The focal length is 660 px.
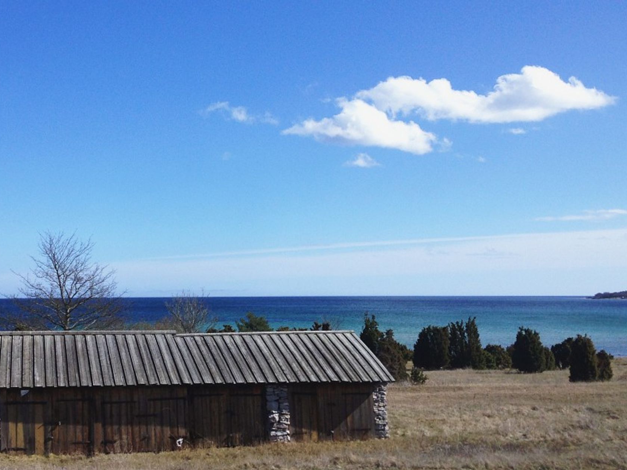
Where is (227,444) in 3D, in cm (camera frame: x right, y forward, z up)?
(-275, 2115, -671)

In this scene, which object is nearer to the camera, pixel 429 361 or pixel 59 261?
pixel 59 261

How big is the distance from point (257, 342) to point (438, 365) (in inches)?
1246

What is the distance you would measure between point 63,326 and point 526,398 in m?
24.0

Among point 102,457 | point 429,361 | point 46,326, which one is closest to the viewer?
point 102,457

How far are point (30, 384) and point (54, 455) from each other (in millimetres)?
2213

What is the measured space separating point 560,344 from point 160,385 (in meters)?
42.8

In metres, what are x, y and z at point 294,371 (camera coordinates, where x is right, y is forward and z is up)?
(-0.64, 21.82, -4.52)

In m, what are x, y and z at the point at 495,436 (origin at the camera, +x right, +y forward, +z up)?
(5.95, 21.58, -6.59)

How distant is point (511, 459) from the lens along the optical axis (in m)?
17.1

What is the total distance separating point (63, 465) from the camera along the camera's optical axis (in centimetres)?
1811

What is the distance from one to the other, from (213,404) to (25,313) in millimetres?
32705

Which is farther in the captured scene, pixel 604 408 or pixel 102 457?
pixel 604 408

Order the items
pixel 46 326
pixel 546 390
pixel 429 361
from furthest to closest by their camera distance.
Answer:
pixel 429 361 > pixel 46 326 > pixel 546 390

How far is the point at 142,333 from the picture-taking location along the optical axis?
2314 cm

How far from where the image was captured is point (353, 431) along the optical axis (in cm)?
2196

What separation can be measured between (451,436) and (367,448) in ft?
10.4

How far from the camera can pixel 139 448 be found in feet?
66.8

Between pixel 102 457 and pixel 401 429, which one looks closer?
pixel 102 457

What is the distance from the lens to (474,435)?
21.8 meters

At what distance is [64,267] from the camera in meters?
37.7

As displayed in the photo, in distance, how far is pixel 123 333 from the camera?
22922 millimetres

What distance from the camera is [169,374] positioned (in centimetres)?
2091
